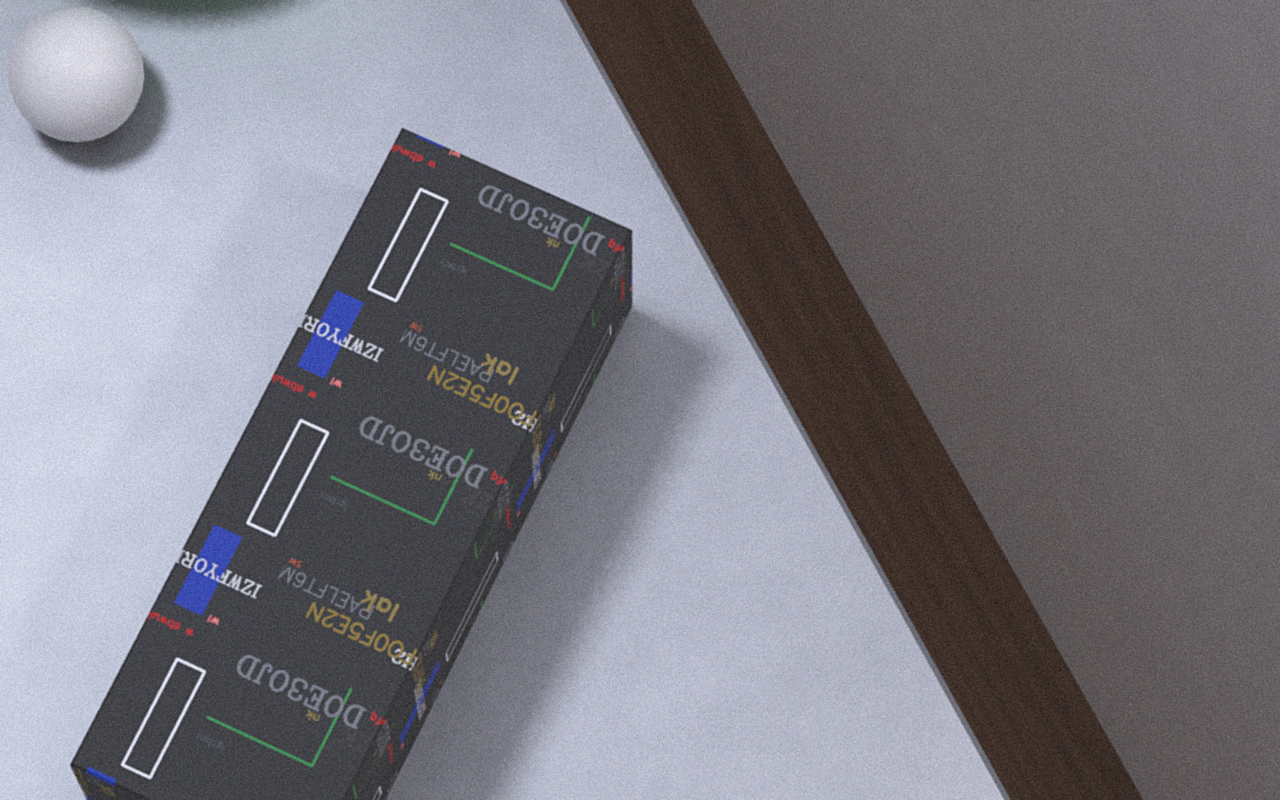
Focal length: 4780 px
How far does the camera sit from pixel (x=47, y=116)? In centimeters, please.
140

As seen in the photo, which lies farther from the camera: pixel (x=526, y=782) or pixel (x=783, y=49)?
pixel (x=783, y=49)

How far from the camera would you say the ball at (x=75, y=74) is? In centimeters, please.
139

